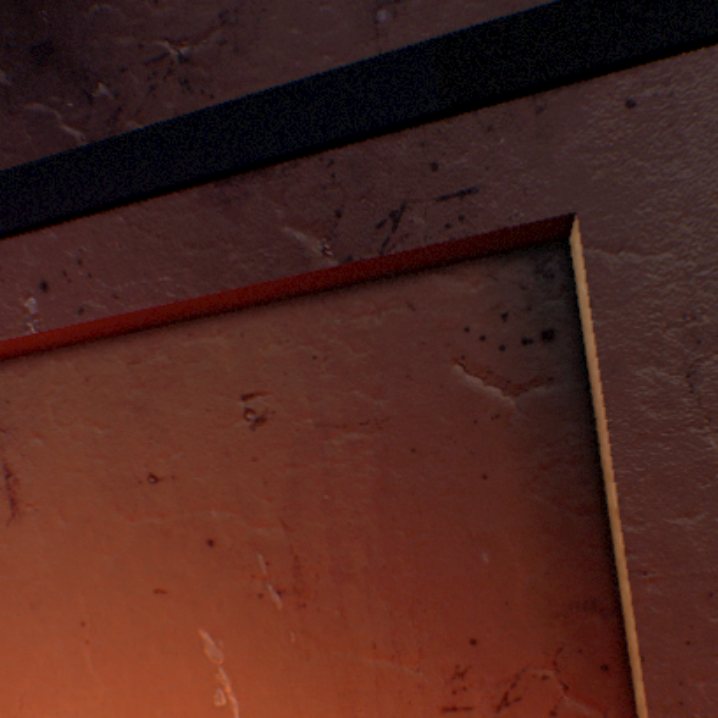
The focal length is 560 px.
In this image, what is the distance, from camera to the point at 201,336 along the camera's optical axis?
1.84 m

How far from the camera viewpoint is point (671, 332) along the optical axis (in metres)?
1.16

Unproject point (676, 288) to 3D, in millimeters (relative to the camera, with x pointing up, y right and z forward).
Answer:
(146, 679, 1157)

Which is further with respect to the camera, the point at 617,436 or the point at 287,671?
the point at 287,671

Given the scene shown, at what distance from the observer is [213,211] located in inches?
59.0

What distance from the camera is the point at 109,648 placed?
1952 millimetres

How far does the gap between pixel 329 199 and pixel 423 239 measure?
0.83ft

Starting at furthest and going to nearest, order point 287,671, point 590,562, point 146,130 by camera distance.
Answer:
point 287,671 > point 146,130 > point 590,562

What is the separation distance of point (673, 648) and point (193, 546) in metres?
1.44

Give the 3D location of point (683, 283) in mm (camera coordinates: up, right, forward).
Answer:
(157, 692, 1153)

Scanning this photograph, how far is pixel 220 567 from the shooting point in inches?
71.5

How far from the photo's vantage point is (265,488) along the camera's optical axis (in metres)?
1.77

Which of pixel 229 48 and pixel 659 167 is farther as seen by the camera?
pixel 229 48

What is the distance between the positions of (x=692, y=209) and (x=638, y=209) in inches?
4.2

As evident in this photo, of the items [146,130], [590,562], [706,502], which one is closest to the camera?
[706,502]

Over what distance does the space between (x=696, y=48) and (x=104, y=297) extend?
4.94ft

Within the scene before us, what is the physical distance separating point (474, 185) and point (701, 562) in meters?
0.98

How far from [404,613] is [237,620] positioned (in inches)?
22.3

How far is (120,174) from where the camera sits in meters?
1.58

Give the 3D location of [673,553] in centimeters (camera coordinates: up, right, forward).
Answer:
(-44, 70, 114)

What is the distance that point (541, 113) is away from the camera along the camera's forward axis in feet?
4.11

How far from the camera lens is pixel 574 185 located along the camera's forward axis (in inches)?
48.3

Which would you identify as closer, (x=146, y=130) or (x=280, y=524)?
(x=146, y=130)
